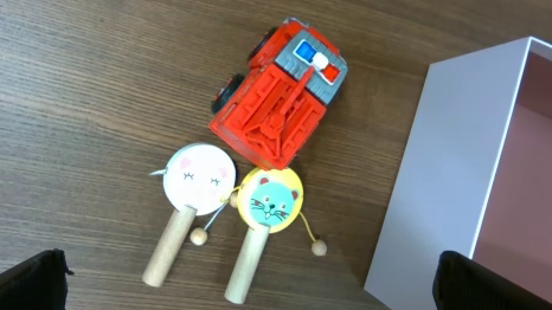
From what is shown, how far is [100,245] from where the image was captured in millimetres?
257

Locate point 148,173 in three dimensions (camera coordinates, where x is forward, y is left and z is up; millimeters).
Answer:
(264, 89, -13)

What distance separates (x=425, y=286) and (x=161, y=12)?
25.3 cm

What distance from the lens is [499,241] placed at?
344 millimetres

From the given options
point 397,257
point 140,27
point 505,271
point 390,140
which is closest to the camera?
point 140,27

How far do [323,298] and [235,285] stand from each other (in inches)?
2.99

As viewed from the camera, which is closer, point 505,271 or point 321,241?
point 321,241

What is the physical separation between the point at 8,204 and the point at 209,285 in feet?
0.476

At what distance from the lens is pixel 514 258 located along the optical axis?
13.74 inches

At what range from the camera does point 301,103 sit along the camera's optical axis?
22.0 centimetres

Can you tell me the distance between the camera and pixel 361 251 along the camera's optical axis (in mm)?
311

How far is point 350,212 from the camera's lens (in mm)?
307

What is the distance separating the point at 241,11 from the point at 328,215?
0.168 metres

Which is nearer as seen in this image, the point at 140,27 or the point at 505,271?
the point at 140,27

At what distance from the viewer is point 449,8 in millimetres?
326

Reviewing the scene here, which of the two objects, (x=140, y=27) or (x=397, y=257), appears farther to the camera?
(x=397, y=257)

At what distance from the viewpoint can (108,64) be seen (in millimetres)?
254

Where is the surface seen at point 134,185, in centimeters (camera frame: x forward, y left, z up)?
(26.2, 9.8, -2.1)

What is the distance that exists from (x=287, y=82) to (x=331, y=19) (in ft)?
0.354

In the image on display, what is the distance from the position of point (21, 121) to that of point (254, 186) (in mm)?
160

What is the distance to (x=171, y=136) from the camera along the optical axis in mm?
267

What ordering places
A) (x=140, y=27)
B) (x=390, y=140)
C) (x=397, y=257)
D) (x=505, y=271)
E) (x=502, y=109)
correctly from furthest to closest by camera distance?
(x=505, y=271) > (x=390, y=140) > (x=397, y=257) > (x=140, y=27) > (x=502, y=109)

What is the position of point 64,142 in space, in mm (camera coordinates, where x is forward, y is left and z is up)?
(248, 142, 8)
